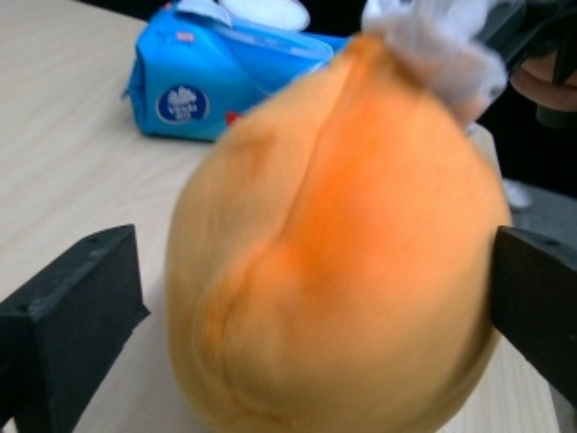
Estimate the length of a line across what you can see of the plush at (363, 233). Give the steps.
Real size: about 7.5 cm
Edge pixels: (170, 233), (493, 233)
Apparent size = 493 - 170 = 323 px
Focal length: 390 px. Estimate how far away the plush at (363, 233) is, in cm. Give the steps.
Depth = focal length * real size / apparent size = 390 * 7.5 / 323 = 9.1 cm
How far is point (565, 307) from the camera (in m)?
0.071
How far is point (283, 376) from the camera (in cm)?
8.3
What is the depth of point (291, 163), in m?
0.096
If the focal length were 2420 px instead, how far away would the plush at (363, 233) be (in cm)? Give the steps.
Depth = focal length * real size / apparent size = 2420 * 7.5 / 323 = 56.2 cm
